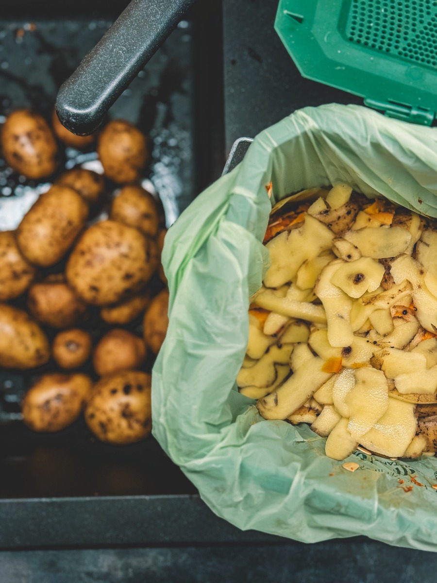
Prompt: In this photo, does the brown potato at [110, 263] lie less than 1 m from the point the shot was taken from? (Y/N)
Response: Y

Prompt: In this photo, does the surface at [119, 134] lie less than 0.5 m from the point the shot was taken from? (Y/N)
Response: N

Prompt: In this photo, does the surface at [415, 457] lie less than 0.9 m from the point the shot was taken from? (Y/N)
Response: Y

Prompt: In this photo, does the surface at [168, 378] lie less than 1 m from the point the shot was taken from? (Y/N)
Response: Y

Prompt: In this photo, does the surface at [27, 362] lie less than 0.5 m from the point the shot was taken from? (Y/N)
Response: N

